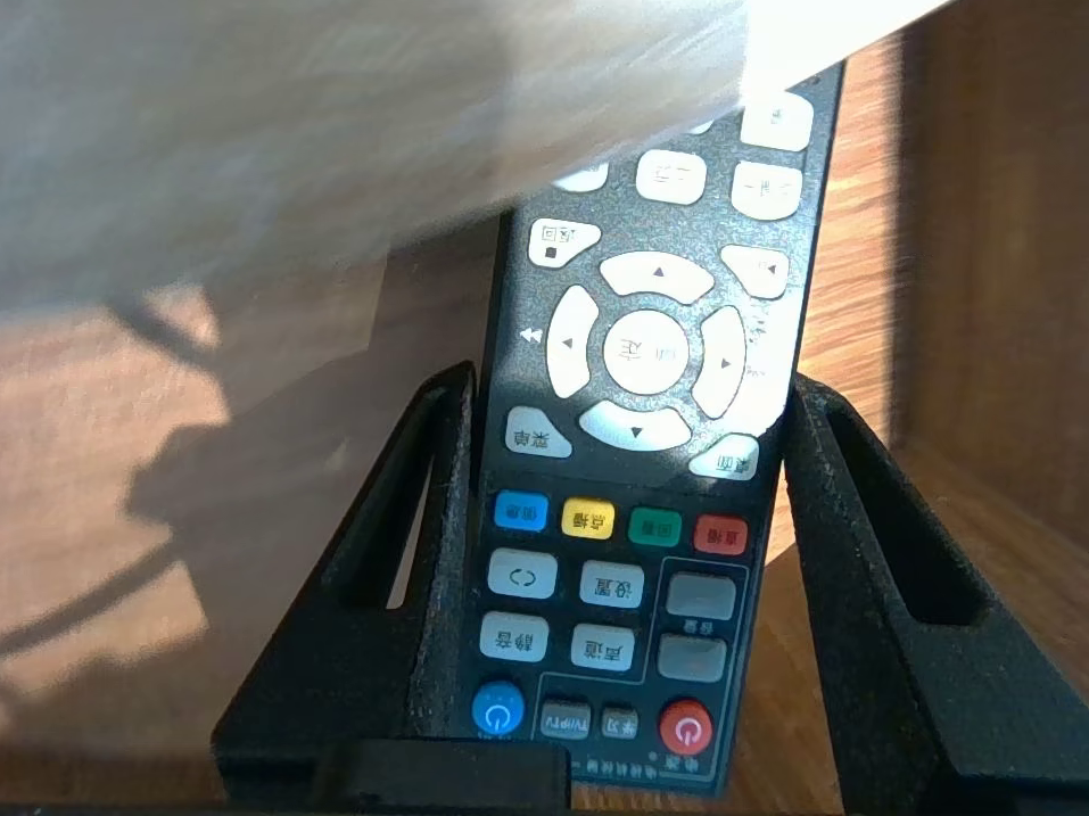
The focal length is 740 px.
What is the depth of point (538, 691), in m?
0.112
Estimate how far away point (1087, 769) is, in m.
0.062
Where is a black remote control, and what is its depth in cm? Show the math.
Location: (657, 250)
Edges: (485, 386), (777, 433)
Span in the image = sqrt((777 - 485)^2 + (433 - 386)^2) = 296 px
Physical span: about 4.3 cm
Depth = focal length * physical span / span in the image = 740 * 4.3 / 296 = 10.8 cm
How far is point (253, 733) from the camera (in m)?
0.060
